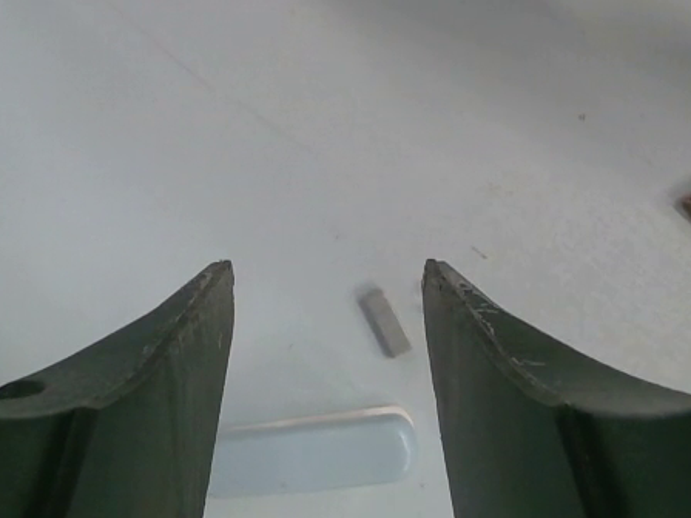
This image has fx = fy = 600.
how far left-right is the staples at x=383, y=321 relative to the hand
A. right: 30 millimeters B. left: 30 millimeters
A. right: 30 millimeters
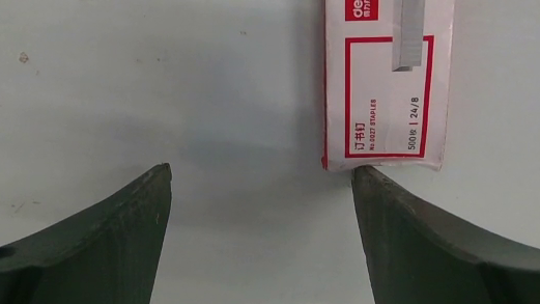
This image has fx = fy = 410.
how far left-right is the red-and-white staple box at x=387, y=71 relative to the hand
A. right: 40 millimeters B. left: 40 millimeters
A. right: 40 millimeters
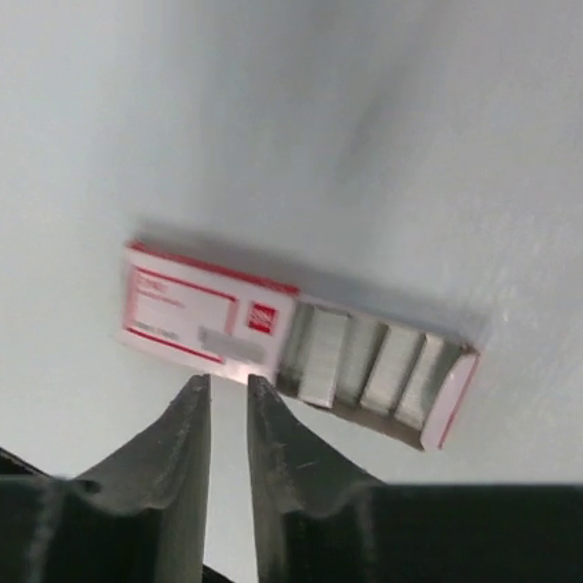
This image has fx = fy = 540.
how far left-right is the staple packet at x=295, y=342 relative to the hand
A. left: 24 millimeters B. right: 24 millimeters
B. right: 24 millimeters
